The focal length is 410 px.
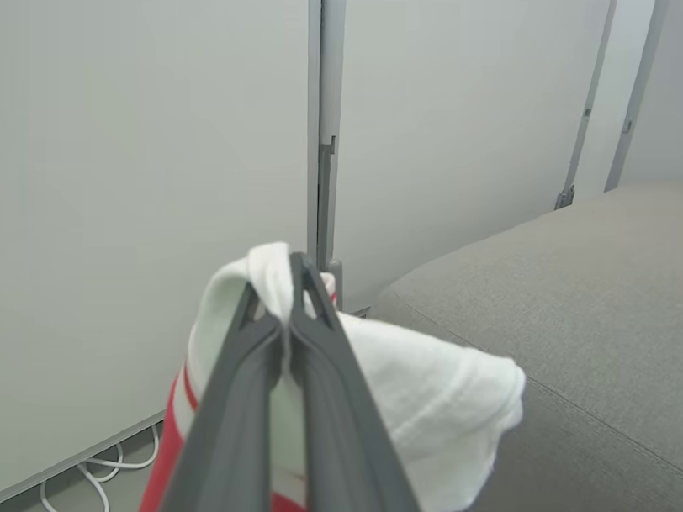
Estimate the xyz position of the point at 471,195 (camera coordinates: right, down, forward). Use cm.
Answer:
(35.1, -16.6, 114.9)

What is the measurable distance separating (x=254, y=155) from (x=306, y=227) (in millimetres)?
189

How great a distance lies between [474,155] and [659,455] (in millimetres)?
839

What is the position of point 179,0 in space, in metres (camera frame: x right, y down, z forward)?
(-0.206, -0.328, 0.489)

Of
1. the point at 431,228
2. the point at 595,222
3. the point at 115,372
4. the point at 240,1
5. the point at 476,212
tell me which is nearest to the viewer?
the point at 240,1

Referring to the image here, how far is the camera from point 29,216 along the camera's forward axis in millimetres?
458

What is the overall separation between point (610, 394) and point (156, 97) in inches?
24.07

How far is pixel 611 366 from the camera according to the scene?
1.431ft

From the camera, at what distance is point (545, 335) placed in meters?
0.480

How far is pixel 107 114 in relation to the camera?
1.574ft

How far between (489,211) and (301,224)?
2.288 ft

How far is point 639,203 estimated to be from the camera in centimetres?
86.2

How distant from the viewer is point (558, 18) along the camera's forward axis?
1.110m

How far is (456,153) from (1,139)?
0.915 m

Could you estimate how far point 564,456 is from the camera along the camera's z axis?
0.411 metres

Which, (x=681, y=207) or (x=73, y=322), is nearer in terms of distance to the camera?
(x=73, y=322)

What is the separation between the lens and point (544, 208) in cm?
151.0

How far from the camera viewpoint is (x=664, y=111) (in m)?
1.264

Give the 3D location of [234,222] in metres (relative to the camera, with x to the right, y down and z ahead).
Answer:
(-0.177, -0.056, 0.668)

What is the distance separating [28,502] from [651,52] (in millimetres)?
1843

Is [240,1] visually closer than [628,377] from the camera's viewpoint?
No

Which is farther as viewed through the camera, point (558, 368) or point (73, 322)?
point (73, 322)

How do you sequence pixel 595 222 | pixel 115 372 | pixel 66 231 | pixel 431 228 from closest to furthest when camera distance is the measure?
pixel 66 231 → pixel 115 372 → pixel 595 222 → pixel 431 228
